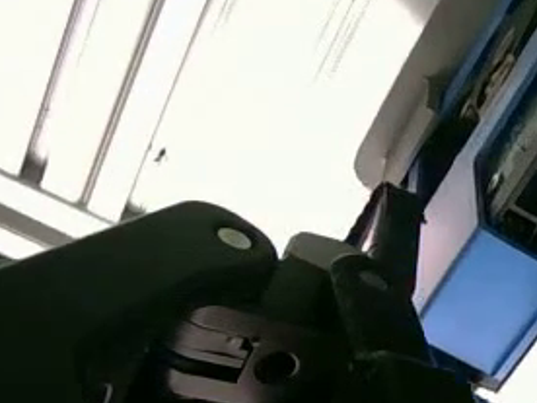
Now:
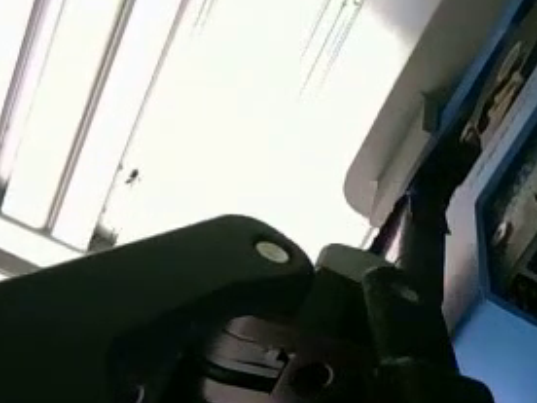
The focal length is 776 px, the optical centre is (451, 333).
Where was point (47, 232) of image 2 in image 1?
[82, 206]
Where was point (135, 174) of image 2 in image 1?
[163, 153]
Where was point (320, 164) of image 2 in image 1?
[332, 144]
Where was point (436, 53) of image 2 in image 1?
[439, 42]
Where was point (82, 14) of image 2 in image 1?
[118, 6]
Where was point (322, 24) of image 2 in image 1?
[335, 15]
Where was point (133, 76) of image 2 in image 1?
[163, 63]
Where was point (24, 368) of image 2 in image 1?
on the gripper
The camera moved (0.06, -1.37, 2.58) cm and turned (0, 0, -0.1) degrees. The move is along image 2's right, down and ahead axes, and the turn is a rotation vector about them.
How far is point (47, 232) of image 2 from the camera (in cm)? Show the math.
Match in image 1: (82, 206)
Lens distortion: small
Without the rotation = (82, 206) rotated by (0, 0, 0.1) degrees = (82, 205)
Disparity in x = 82 - 47 = 35 px
Pixels from centre = 82 - 451 = -369 px
Depth = (focal length * move right - pixels from centre * move ahead) / disparity = (776 * 0.06 - (-369) * 2.58) / 35 = (46.56 - (-952.02)) / 35 = 998.58 / 35 = 28.5 cm
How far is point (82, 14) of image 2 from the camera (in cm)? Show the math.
Match in image 1: (118, 6)
Lens distortion: small
Without the rotation = (118, 6) rotated by (0, 0, 0.1) degrees = (119, 5)
Disparity in x = 119 - 82 = 37 px
Pixels from centre = 119 - 451 = -332 px
Depth = (focal length * move right - pixels from centre * move ahead) / disparity = (776 * 0.06 - (-332) * 2.58) / 37 = (46.56 - (-856.56)) / 37 = 903.12 / 37 = 24.4 cm
